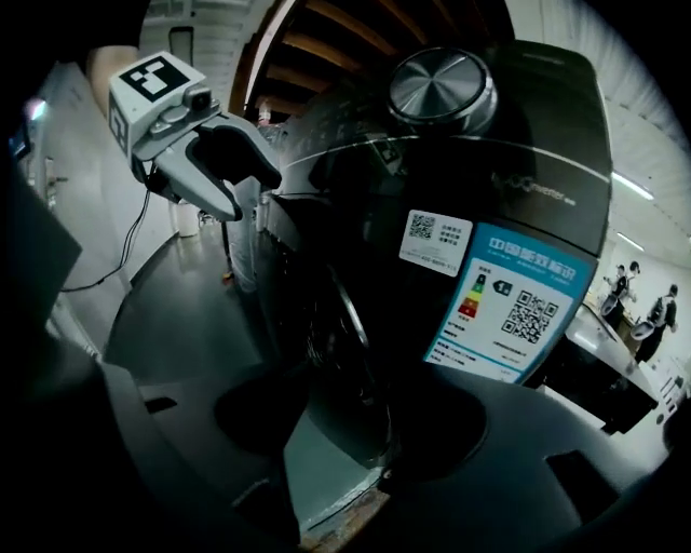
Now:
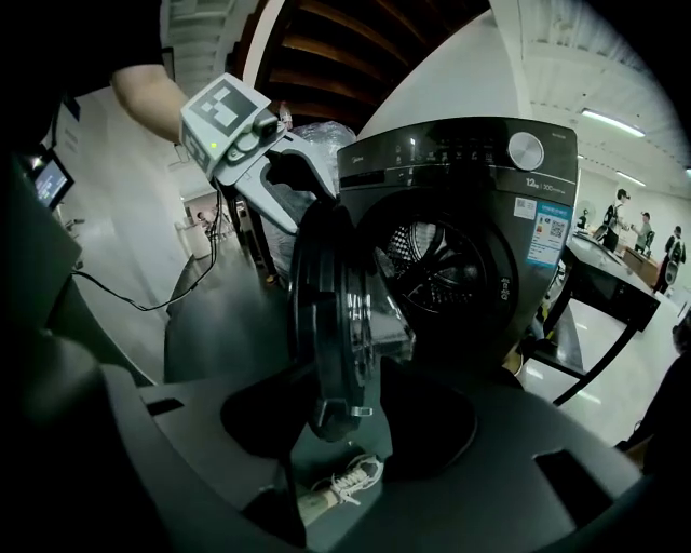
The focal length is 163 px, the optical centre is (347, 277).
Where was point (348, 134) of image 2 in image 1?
hidden
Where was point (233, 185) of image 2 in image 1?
moved
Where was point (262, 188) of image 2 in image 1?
moved
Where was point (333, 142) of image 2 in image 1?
hidden
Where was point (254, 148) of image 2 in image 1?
moved
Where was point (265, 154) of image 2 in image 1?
moved
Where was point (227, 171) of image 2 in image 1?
moved
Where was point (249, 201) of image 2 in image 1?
moved
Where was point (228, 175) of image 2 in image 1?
moved
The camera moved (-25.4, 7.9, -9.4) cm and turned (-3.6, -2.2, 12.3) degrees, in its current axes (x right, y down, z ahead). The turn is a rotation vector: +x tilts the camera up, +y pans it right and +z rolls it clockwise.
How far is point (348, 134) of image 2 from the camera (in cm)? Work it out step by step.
Match in image 1: hidden, so can't triangulate
Depth by eye ≈ 75.6 cm
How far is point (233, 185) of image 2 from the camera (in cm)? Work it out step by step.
Match in image 1: it moved, so can't triangulate
Depth by eye ≈ 14.4 cm
